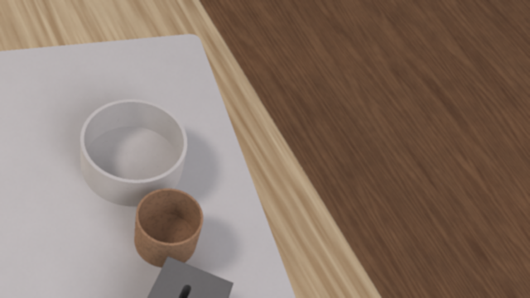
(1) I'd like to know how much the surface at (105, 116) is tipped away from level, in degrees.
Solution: 89
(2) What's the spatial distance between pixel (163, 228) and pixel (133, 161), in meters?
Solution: 0.067
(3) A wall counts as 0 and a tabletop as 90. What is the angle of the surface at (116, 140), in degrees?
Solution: 90
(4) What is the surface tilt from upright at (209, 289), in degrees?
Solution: 90
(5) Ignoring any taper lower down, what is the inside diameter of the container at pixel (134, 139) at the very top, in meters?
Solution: 0.076
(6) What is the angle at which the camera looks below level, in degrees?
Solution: 51
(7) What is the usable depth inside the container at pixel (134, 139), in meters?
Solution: 0.031
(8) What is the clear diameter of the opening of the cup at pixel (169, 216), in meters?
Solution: 0.045
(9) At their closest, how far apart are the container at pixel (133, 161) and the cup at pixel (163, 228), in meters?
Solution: 0.010
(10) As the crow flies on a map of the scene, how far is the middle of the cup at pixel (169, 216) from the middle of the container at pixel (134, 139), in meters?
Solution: 0.075
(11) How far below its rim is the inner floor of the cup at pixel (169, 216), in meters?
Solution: 0.031
